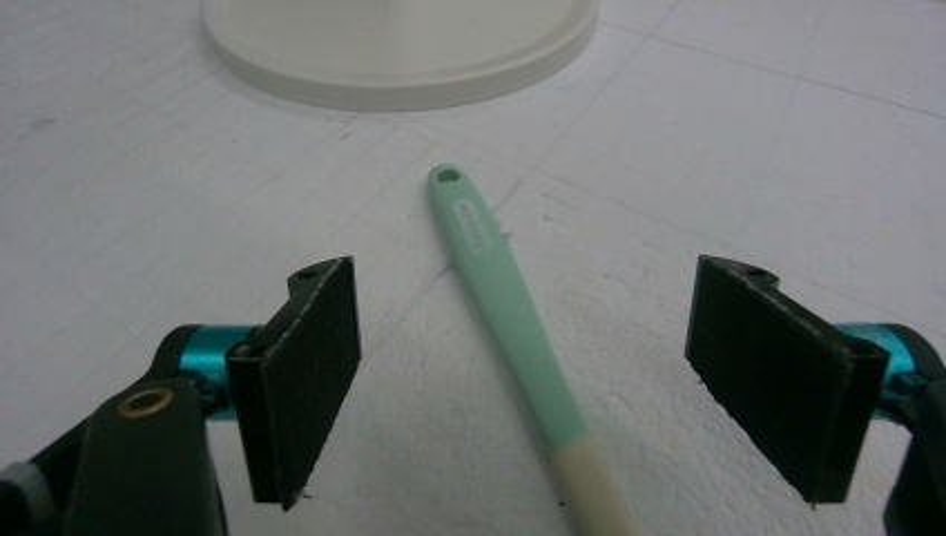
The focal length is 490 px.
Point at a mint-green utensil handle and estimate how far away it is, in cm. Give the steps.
Pixel: (485, 262)
Endpoints: (485, 314), (527, 293)
Apparent size = sqrt((527 - 485)^2 + (314 - 293)^2) = 47 px
Real size: about 1.4 cm
Distance from the camera = focal length * real size / apparent size = 490 * 1.4 / 47 = 14.6 cm
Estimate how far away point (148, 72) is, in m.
0.227
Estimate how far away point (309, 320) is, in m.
0.078
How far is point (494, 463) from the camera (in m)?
0.118
